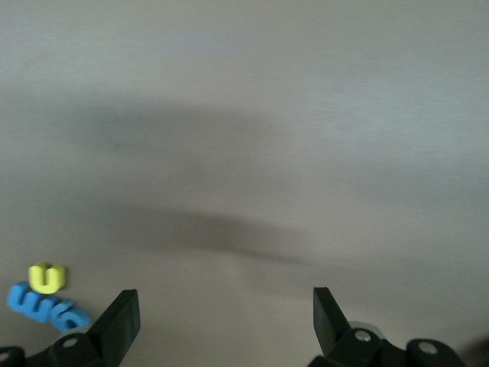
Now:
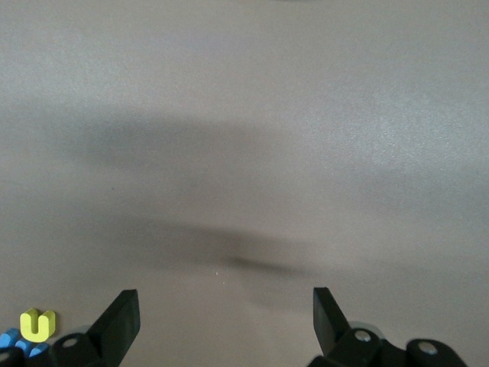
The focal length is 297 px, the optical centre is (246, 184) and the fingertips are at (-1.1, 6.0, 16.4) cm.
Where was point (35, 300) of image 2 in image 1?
[44, 255]
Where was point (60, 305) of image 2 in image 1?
[68, 260]
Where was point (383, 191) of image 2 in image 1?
[382, 182]
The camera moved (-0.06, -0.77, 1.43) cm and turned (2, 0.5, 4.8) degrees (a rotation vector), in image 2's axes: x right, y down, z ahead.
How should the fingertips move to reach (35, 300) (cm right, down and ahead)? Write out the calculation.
Match in image 1: (44, 255)
Lens distortion: small
With the camera's turn undone = (44, 255) rotated by (-2, -0.5, -4.8) degrees = (45, 284)
Parallax in y = 284 - 300 = -16 px
Pixels from centre = 284 - 184 = 100 px
Depth = (focal length * move down - pixels from centre * move ahead) / parallax = (297 * (-0.77) - 100 * 1.43) / (-16) = (-228.69 - 143) / (-16) = -371.69 / (-16) = 23.2 cm
Right of the camera: about -16.7 cm
Down from the camera: about 9.1 cm
From the fingertips = (right, down, depth) - fingertips = (-16.7, 9.1, 23.2) - (-1.1, 6.0, 16.4) = (-15.6, 3.1, 6.8) cm
Between the fingers? no
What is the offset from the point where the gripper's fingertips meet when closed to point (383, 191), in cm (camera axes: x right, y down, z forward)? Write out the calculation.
Match in image 1: (382, 182)
Lens distortion: small, but there's too little parallax to triangulate reliably
Depth: about 20.3 cm
Right of the camera = (x - centre x) * depth / focal length = (383 - 246) * 20.3 / 297 = 9.4 cm
Down from the camera = (y - centre y) * depth / focal length = (191 - 184) * 20.3 / 297 = 0.5 cm
From the fingertips = (right, down, depth) - fingertips = (9.4, 0.5, 20.3) - (-1.1, 6.0, 16.4) = (10.5, -5.5, 3.9) cm
Between the fingers? no
